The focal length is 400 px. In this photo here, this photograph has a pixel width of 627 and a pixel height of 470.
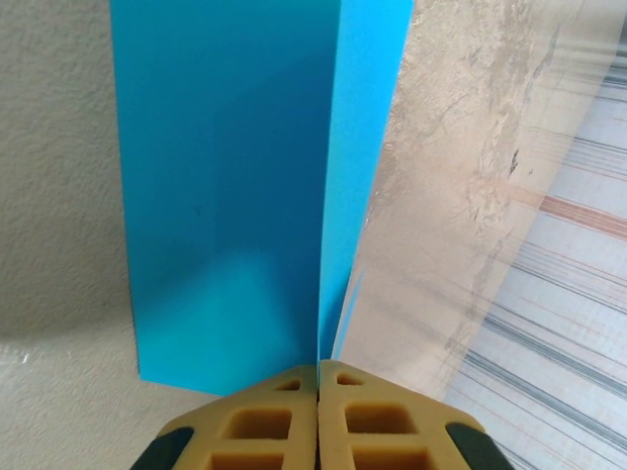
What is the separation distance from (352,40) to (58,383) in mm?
112

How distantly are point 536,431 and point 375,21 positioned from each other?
28.38 inches

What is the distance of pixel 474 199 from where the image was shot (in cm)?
29.6

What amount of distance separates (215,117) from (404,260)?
17.4cm

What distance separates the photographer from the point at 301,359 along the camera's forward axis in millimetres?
102

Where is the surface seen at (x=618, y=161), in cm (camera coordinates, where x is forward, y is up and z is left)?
(60.5, 11.4, -47.3)

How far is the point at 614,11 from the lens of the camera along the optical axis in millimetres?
434

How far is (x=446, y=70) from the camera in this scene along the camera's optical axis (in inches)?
6.80

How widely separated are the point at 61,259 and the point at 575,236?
718 millimetres

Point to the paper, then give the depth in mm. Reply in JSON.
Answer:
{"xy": [226, 197], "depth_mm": 82}

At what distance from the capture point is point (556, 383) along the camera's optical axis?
0.618 m

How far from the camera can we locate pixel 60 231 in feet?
0.243

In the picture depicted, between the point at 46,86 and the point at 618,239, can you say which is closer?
the point at 46,86

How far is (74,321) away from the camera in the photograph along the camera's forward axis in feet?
0.275

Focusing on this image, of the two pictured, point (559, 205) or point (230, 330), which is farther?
point (559, 205)

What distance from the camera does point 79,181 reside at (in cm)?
7.3

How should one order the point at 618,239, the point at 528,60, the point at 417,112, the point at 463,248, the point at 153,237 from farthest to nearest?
the point at 618,239, the point at 463,248, the point at 528,60, the point at 417,112, the point at 153,237

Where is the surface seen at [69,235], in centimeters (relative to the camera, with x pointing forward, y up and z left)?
(7.6, 0.0, 4.7)
